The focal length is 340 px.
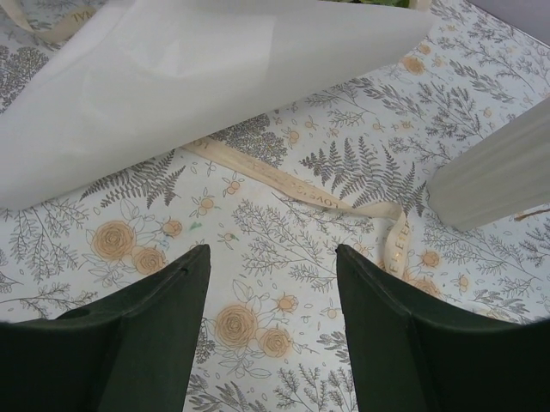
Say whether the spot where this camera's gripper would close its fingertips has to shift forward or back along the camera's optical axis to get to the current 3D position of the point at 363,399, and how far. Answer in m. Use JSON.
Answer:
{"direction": "back", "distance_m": 0.044}

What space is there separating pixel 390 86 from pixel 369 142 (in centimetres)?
9.6

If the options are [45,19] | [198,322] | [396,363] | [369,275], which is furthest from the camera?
[45,19]

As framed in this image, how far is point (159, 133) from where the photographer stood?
30.5cm

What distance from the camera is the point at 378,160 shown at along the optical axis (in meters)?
0.409

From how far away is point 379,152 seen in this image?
1.356ft

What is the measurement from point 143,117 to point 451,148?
0.370 metres

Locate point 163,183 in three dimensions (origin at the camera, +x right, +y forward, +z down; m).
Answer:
(-0.118, 0.358, -0.028)

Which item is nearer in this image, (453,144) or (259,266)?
(259,266)

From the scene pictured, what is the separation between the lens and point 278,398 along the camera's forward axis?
0.312 meters

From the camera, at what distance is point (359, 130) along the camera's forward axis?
0.418 meters

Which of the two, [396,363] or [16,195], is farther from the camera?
[16,195]

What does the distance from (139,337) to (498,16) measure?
0.703 m

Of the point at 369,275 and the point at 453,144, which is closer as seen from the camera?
the point at 369,275

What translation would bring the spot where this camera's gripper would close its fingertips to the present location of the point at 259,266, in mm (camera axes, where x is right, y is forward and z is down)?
(-14, 198, 39)

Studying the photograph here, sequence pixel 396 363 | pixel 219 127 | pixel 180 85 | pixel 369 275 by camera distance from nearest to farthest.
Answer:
pixel 396 363 → pixel 369 275 → pixel 180 85 → pixel 219 127

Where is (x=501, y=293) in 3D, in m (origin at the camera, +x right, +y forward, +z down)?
(0.258, 0.381, 0.095)

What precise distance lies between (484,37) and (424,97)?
0.169 m

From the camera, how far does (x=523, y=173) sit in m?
0.280

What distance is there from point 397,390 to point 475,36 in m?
0.593

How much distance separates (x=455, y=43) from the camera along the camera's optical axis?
0.493m

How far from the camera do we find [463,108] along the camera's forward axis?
0.457m

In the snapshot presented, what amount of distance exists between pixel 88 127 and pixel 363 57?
0.816ft

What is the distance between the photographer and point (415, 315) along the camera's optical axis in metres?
0.074

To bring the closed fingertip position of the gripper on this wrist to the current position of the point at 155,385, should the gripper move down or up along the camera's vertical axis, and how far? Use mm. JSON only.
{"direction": "down", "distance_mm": 25}

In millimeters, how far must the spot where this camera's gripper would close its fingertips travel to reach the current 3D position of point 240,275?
200

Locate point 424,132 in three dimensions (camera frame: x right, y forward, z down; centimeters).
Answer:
(19.2, 43.4, -10.0)
